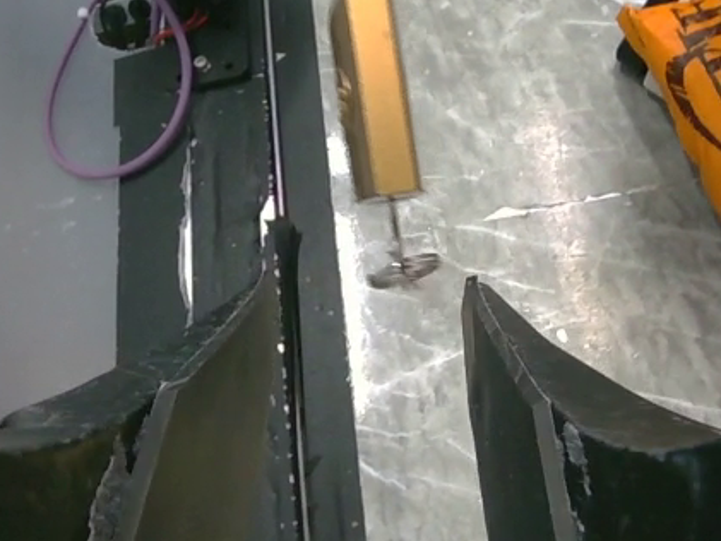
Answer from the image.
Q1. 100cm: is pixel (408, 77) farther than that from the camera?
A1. Nope.

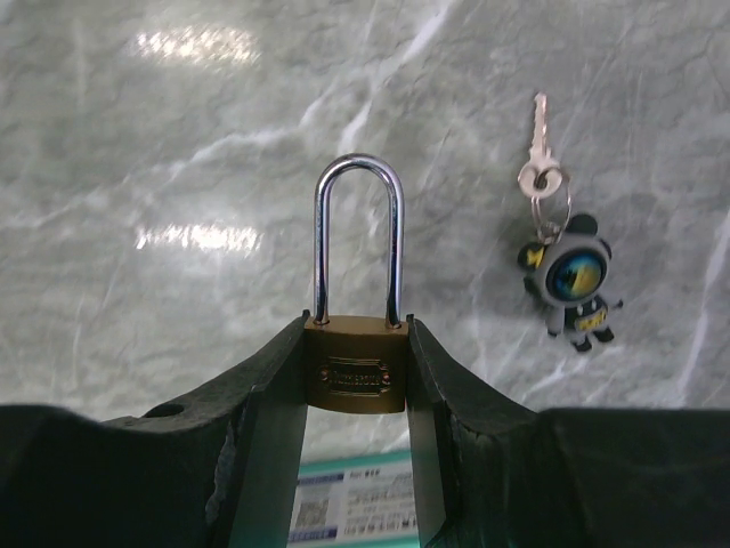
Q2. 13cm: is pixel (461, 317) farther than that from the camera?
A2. Yep.

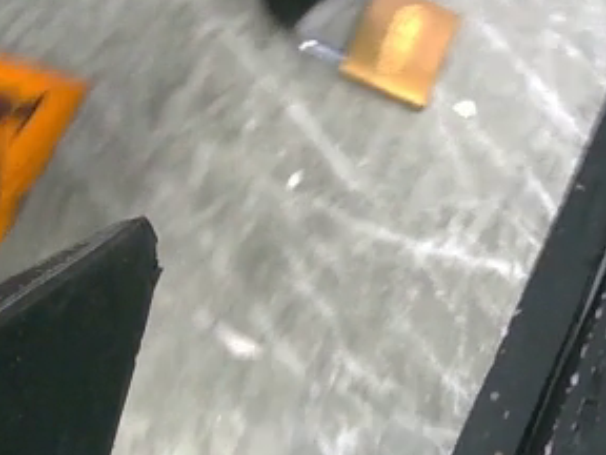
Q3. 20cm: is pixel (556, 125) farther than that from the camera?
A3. Yep.

